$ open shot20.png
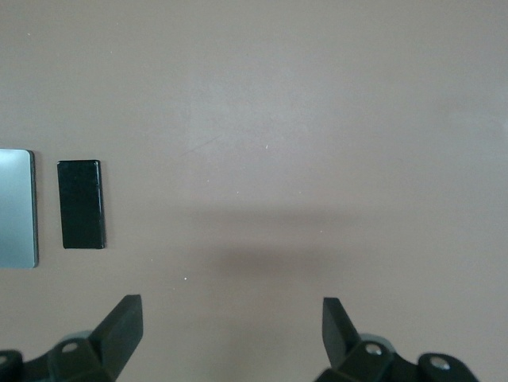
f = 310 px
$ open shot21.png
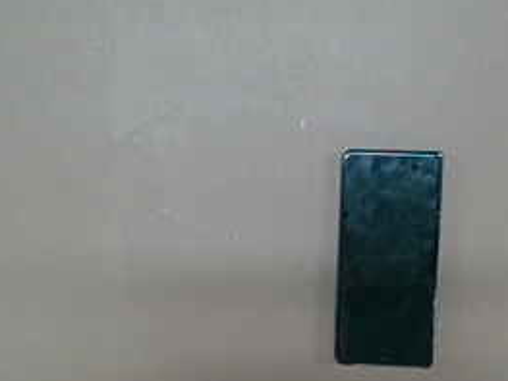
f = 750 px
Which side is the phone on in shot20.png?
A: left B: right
A

